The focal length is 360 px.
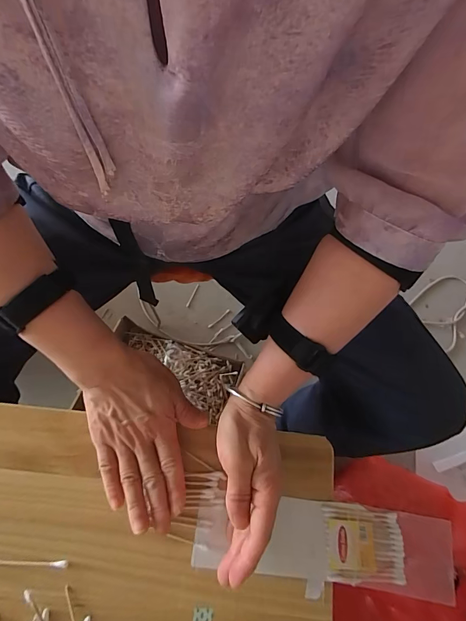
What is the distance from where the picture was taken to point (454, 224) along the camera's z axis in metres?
0.24

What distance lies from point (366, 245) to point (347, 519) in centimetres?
26.3

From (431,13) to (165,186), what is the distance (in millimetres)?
163

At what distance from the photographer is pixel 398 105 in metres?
0.20

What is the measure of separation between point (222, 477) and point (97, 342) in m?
0.18

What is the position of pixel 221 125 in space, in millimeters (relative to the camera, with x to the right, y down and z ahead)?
(-6, -104, 197)

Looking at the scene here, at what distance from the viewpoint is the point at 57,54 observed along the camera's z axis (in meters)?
0.16

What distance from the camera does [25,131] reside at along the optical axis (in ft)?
0.64

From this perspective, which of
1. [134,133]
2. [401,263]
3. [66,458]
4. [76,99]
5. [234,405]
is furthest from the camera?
[66,458]

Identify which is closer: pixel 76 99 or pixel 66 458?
pixel 76 99

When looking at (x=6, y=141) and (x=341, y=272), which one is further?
(x=341, y=272)

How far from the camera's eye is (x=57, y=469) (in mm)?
358

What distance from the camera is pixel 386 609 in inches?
25.15

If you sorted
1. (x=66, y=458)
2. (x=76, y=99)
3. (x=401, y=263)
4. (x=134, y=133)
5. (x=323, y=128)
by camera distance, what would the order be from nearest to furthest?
(x=76, y=99)
(x=134, y=133)
(x=323, y=128)
(x=401, y=263)
(x=66, y=458)

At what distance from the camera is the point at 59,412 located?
1.242 feet

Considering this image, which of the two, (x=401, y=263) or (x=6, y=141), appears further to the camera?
(x=401, y=263)

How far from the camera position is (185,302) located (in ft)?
3.08

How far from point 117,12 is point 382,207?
19.8 cm

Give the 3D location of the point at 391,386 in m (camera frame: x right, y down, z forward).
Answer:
(0.222, 0.105, 0.504)

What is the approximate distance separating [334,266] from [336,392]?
292 millimetres

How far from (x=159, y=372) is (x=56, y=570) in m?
0.20

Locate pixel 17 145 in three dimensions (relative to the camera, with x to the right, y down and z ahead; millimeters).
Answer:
(-138, -106, 226)

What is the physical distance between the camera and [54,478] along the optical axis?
35.5 cm
